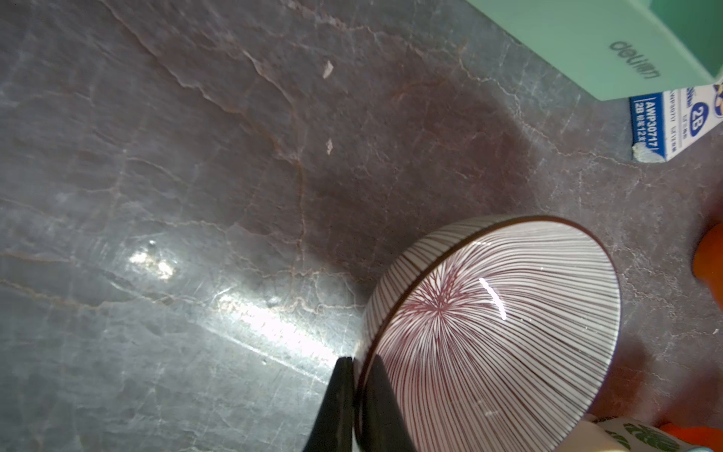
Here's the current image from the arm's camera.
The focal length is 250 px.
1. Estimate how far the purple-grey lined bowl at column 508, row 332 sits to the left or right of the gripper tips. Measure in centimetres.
7.8cm right.
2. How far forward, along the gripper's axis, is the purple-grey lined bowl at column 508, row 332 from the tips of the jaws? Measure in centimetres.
3.1cm.
